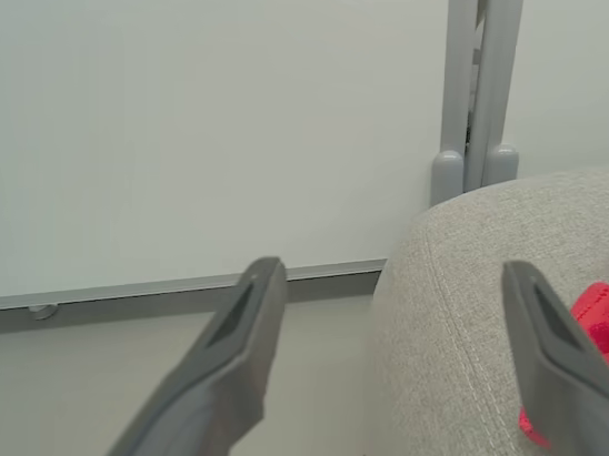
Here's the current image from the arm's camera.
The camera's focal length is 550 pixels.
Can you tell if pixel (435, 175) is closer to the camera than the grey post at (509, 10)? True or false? false
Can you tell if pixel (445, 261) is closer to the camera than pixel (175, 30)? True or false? true
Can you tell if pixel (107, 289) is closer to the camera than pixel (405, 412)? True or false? false
